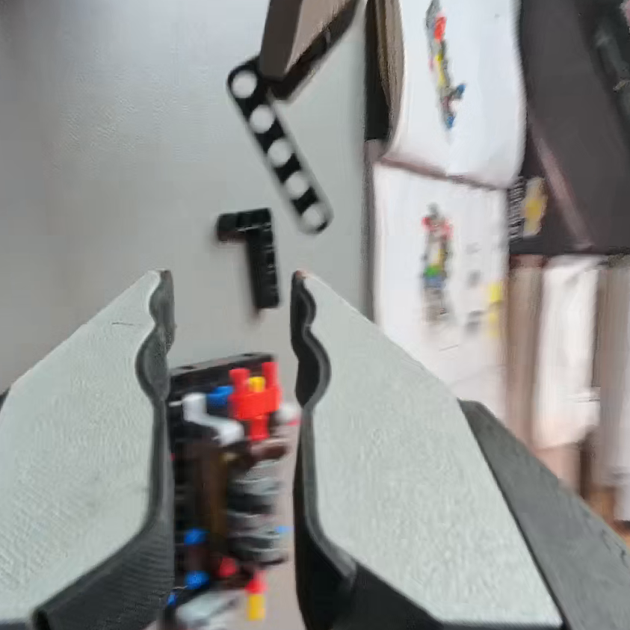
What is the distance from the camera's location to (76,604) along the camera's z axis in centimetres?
6.1

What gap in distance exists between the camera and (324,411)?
9.3 cm

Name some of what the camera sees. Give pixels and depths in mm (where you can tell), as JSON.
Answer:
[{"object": "small lego assembly", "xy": [228, 472], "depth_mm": 197}, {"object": "held beam", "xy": [278, 154]}]

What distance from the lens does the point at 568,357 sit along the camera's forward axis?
0.630 m

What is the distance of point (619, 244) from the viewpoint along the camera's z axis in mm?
430

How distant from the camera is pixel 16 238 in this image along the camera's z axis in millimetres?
151

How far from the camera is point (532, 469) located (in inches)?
3.40

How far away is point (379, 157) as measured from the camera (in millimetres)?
303
